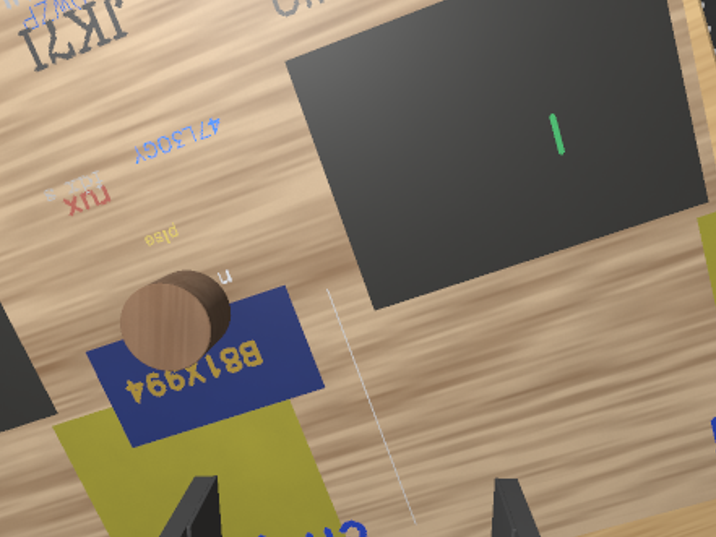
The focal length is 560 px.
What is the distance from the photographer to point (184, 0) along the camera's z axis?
22.5 centimetres

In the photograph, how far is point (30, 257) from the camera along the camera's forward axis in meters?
0.249

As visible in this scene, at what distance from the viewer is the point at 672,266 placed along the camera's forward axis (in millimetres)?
229

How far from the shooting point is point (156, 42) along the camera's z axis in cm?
22.9

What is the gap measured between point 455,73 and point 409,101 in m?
0.020

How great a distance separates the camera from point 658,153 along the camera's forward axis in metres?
0.221

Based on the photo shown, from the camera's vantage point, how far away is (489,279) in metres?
0.236

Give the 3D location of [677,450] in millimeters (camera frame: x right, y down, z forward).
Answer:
(146, 83, 244)

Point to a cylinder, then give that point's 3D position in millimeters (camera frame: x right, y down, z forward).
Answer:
(176,320), at (-71, 21, 221)

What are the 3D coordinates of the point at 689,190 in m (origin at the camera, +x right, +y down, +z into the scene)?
(0.135, -0.031, 0.223)

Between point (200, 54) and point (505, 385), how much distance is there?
0.188 metres

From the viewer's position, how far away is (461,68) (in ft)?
0.726

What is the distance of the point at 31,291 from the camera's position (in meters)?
0.252
